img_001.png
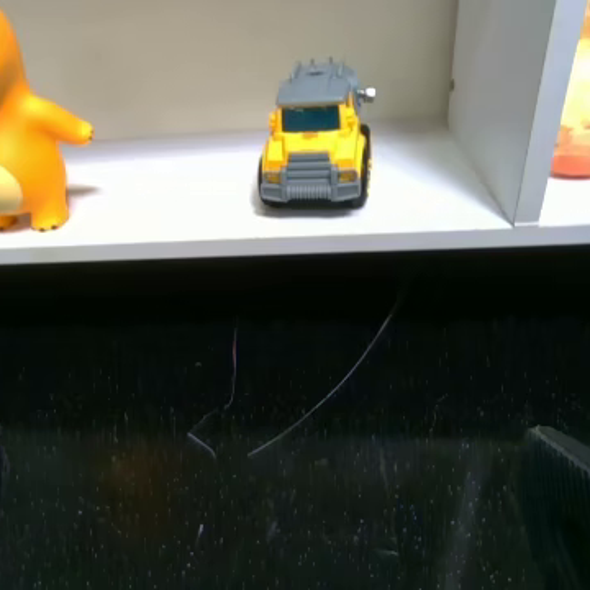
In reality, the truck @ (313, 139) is 5.6 cm wide.
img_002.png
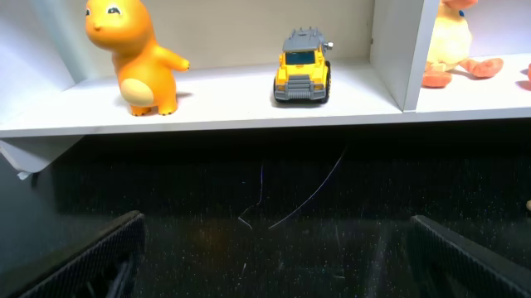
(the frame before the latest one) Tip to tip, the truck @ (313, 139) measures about 8.4 cm.
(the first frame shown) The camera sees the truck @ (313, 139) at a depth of 28.9 cm.
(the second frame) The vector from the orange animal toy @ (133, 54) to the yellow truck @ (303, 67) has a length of 18.9 cm.
